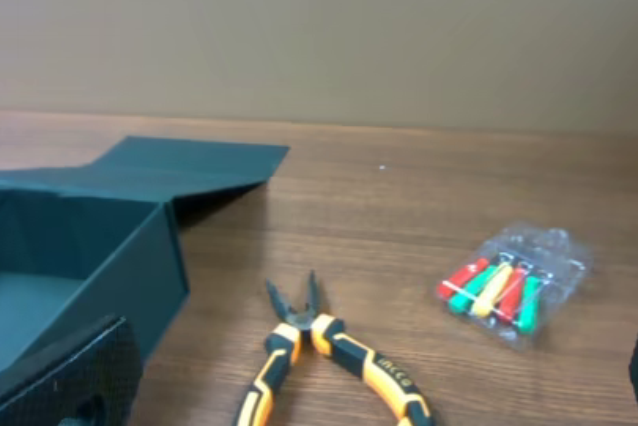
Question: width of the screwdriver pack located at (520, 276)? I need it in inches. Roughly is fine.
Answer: Approximately 3 inches.

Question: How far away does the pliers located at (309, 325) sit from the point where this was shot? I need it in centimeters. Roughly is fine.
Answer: Approximately 32 centimeters.

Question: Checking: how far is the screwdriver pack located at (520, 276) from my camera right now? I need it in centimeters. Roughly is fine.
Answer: Approximately 36 centimeters.

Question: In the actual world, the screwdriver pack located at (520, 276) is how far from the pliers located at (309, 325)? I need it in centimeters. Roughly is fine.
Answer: Approximately 15 centimeters.

